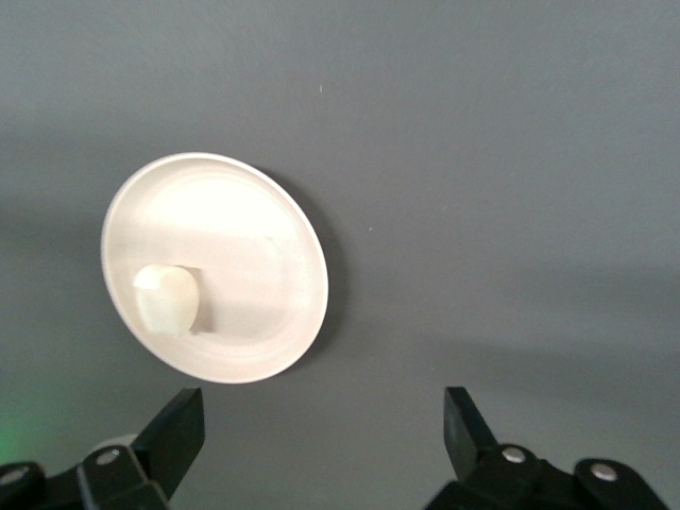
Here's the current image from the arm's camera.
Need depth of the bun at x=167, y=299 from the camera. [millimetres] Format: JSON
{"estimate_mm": 347}
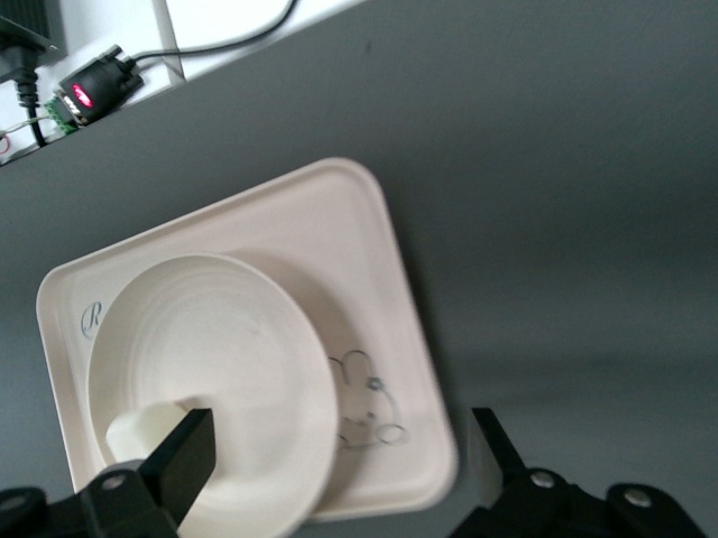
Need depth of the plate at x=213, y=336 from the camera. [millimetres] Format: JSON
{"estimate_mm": 317}
